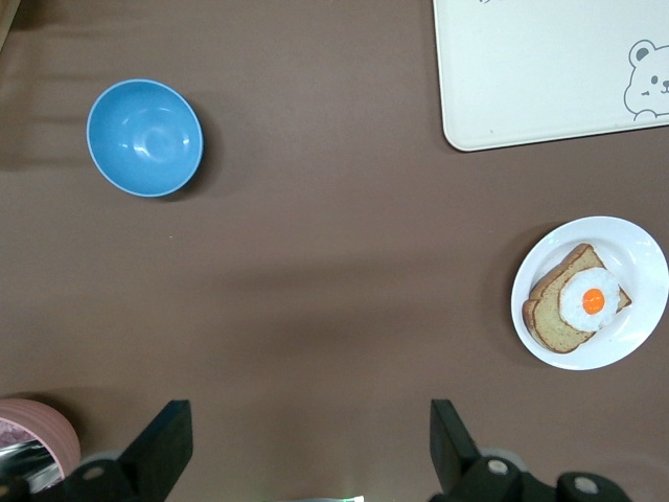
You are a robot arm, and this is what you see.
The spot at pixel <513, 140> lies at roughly 54 centimetres from the camera.
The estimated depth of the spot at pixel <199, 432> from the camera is 61 centimetres.
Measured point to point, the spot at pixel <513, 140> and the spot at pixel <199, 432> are 62 centimetres apart.
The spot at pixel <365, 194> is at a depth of 55 centimetres.
